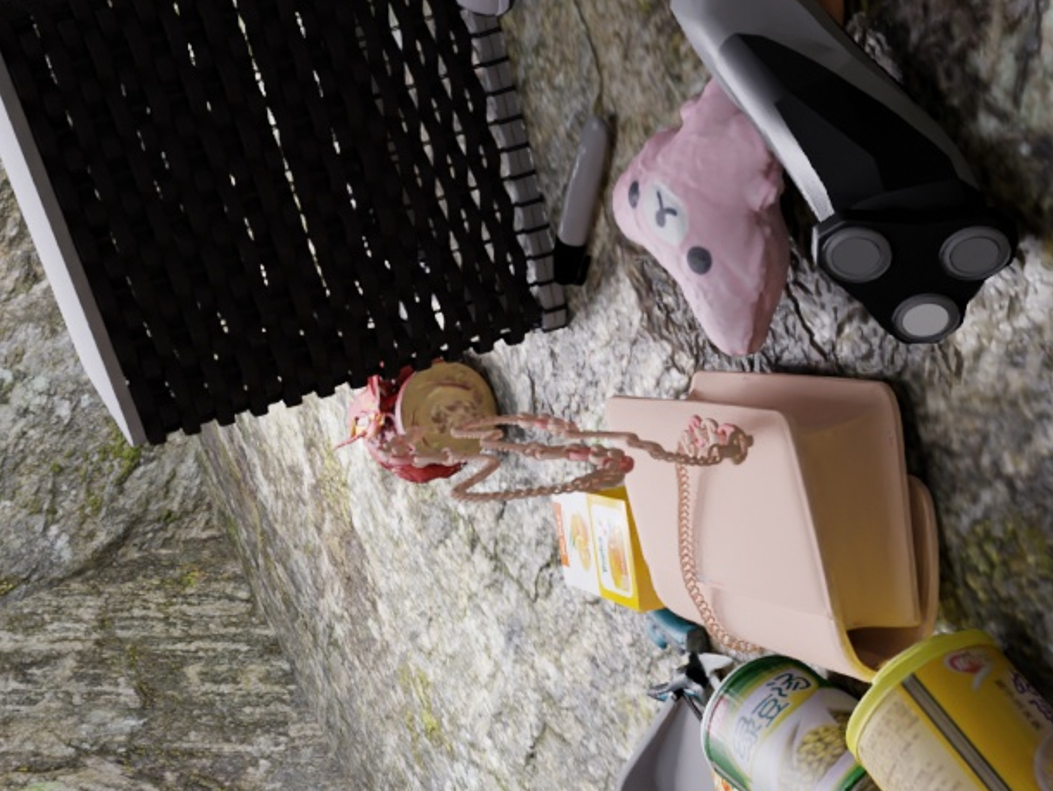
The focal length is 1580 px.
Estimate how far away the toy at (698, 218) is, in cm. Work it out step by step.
Endpoints: (645, 140), (779, 302)
Real span ~ 8.1 cm
Apparent span = sqrt((779 - 645)**2 + (302 - 140)**2) = 210 px
Depth = focal length * real span / apparent span = 1580 * 8.1 / 210 = 60.9 cm
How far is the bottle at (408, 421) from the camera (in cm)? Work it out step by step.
Endpoints: (348, 414), (497, 414)
Real span ~ 10.5 cm
Apparent span = 497 - 348 = 149 px
Depth = focal length * real span / apparent span = 1580 * 10.5 / 149 = 111.3 cm
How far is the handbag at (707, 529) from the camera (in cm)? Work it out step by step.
Endpoints: (370, 451), (927, 487)
Real span ~ 22.4 cm
Apparent span = sqrt((927 - 370)**2 + (487 - 451)**2) = 558 px
Depth = focal length * real span / apparent span = 1580 * 22.4 / 558 = 63.4 cm
